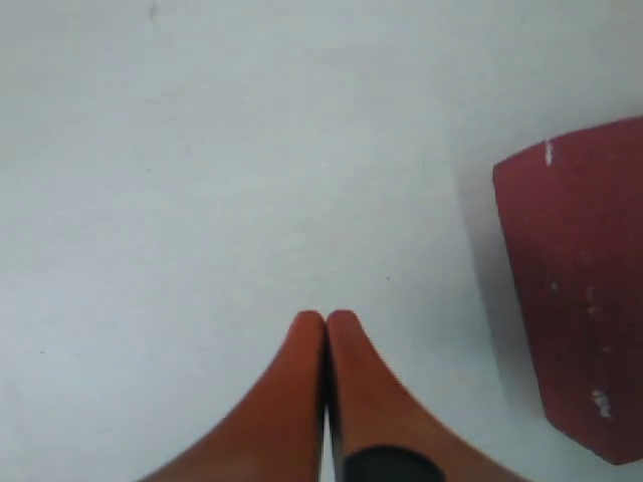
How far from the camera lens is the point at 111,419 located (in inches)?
8.18

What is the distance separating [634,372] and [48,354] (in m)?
0.22

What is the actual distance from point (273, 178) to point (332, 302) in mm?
60

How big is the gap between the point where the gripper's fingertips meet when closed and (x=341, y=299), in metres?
0.10

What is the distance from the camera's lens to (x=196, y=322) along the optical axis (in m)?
0.21

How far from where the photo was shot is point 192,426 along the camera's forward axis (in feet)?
0.69

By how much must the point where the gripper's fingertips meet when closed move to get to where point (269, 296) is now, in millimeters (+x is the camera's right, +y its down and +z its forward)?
(-24, 2, 95)

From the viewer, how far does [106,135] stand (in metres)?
0.21

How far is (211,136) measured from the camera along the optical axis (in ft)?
0.71

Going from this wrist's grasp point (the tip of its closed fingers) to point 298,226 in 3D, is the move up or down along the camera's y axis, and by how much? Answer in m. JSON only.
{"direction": "up", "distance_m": 0.028}

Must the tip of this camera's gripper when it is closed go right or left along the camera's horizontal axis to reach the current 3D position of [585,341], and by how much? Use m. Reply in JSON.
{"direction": "right", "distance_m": 0.092}

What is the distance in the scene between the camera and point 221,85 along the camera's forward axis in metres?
0.22

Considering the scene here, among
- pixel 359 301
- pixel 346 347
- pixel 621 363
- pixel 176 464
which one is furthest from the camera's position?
pixel 359 301

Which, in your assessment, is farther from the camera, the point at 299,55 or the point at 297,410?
the point at 299,55

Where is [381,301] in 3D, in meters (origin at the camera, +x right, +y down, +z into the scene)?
(0.027, 0.037, 0.217)

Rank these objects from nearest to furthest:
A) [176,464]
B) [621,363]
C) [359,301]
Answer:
[176,464], [621,363], [359,301]

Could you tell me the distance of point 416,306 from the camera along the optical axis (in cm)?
21.8

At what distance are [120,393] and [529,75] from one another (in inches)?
8.88

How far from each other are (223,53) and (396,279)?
12.5 centimetres

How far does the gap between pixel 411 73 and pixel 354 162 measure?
4.7 centimetres

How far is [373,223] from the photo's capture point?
0.22 meters

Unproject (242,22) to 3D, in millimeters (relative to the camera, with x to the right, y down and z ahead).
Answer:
(-34, -86, 218)

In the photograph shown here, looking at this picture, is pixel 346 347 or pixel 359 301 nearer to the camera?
pixel 346 347

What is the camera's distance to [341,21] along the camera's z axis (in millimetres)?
221

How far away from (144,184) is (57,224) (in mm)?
39

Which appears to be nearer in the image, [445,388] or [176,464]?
[176,464]

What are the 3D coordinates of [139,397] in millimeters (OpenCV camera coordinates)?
(-76, 75, 209)
